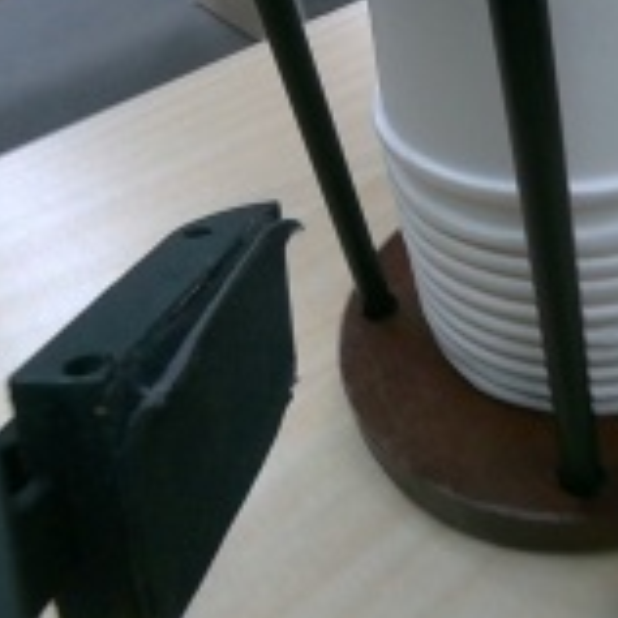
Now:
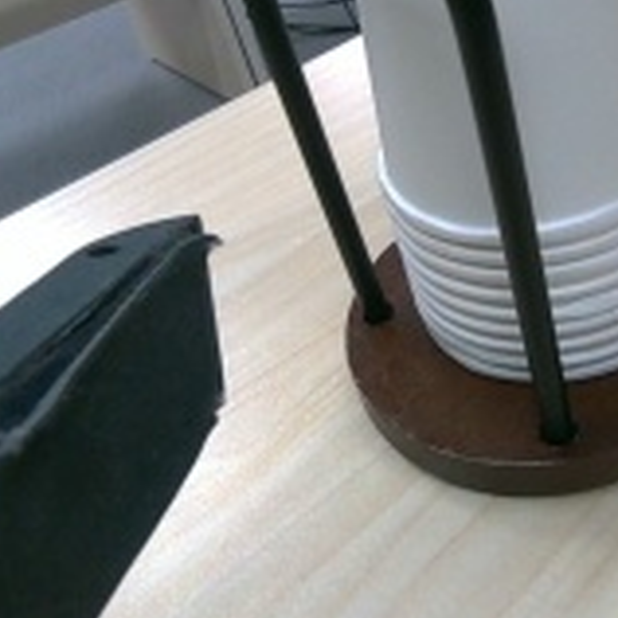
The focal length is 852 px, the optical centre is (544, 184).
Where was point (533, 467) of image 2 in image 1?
[548, 521]
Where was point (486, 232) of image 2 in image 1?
[510, 230]
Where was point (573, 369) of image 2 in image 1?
[603, 402]
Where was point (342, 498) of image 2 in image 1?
[317, 529]
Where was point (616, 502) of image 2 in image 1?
out of view
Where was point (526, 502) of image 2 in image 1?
[536, 558]
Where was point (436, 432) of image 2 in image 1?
[433, 462]
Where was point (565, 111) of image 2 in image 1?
out of view
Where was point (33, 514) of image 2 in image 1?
on the gripper
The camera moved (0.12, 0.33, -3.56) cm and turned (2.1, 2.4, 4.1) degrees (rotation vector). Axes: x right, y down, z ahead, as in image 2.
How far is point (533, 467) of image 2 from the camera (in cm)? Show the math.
Same point in image 1: (548, 521)
Lens distortion: small
With the camera's turn undone = (548, 521) rotated by (-2.1, -2.4, -4.1) degrees = (538, 558)
Shift in y = 558 - 467 = 91 px
Pixels from centre = 558 - 184 = 374 px
Depth = (focal length * move down - pixels from centre * move ahead) / shift = (852 * 0.33 - 374 * (-3.56)) / 91 = (281.16 - (-1331.44)) / 91 = 1612.6 / 91 = 17.7 cm
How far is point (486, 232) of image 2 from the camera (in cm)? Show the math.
Same point in image 1: (510, 230)
Lens distortion: small
With the camera's turn undone = (510, 230) rotated by (-2.1, -2.4, -4.1) degrees = (479, 265)
Shift in y = 265 - 232 = 33 px
Pixels from centre = 265 - 184 = 81 px
Depth = (focal length * move down - pixels from centre * move ahead) / shift = (852 * 0.33 - 81 * (-3.56)) / 33 = (281.16 - (-288.36)) / 33 = 569.52 / 33 = 17.3 cm
